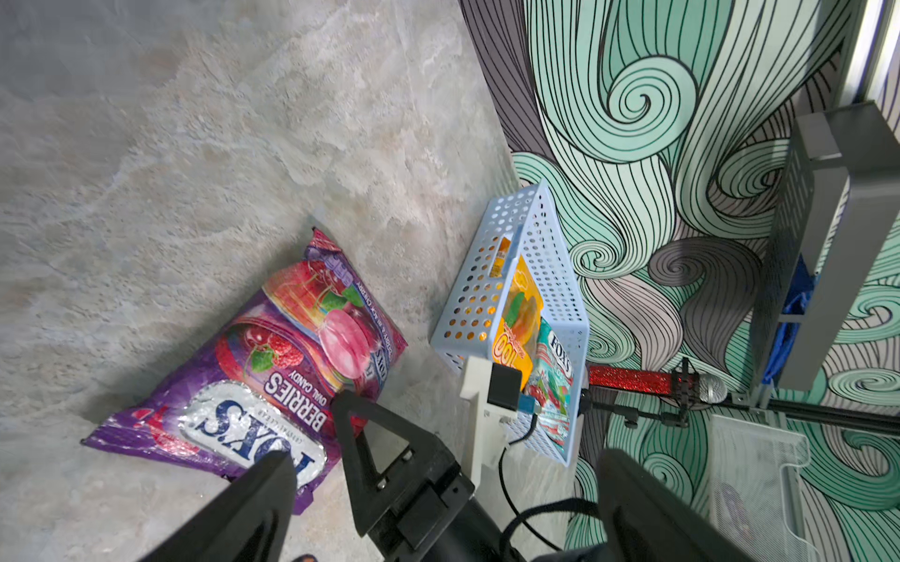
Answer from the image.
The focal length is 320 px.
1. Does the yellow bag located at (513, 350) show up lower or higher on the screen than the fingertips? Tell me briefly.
The yellow bag located at (513, 350) is higher in the frame.
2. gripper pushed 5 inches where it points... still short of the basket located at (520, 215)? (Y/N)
Y.
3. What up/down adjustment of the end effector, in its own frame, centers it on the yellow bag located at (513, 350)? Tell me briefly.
It's 0.154 metres down.
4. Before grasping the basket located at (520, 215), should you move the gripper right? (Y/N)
Y.
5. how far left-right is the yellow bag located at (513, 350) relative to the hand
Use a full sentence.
To be in line with the yellow bag located at (513, 350), the fingertips should slide 0.085 metres right.
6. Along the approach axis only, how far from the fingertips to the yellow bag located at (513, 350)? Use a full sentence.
The forward distance from the fingertips along the gripper's axis to the yellow bag located at (513, 350) is 0.250 metres.
